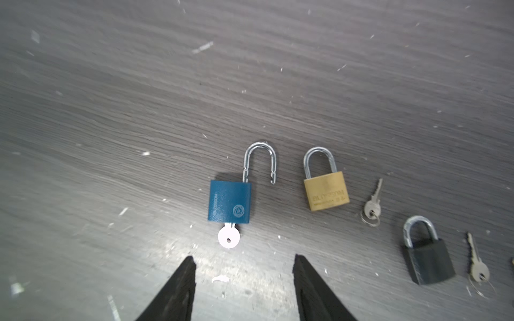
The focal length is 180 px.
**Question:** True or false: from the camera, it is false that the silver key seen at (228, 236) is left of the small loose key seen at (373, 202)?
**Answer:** false

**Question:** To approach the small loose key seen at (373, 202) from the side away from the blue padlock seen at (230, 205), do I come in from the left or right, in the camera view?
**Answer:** right

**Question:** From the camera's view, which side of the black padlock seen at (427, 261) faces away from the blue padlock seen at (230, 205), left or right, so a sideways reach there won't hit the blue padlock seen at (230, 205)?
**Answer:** right

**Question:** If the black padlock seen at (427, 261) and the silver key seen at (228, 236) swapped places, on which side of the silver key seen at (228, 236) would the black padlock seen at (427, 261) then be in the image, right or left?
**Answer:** left

